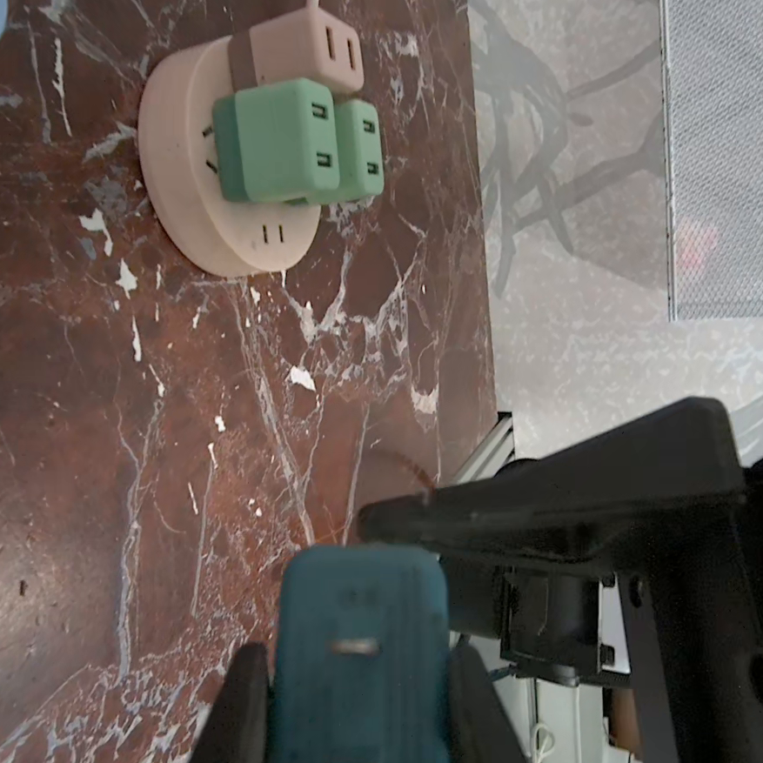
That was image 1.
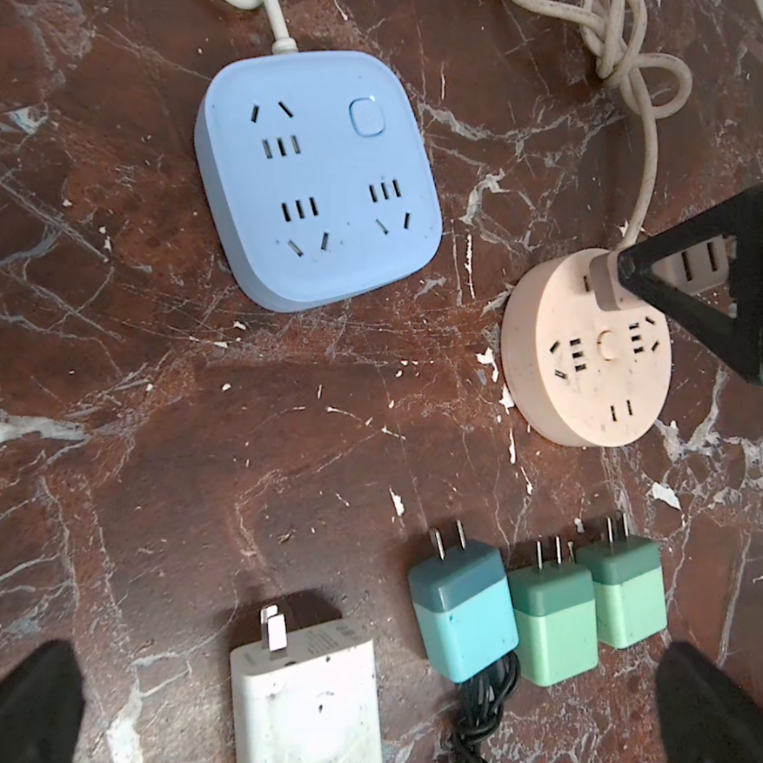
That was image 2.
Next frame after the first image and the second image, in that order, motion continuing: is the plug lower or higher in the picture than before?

lower

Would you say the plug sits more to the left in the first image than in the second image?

yes

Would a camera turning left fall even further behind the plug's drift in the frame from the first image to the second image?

yes

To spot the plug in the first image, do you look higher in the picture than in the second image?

yes

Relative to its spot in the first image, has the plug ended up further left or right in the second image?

right

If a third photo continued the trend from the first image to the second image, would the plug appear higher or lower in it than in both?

lower

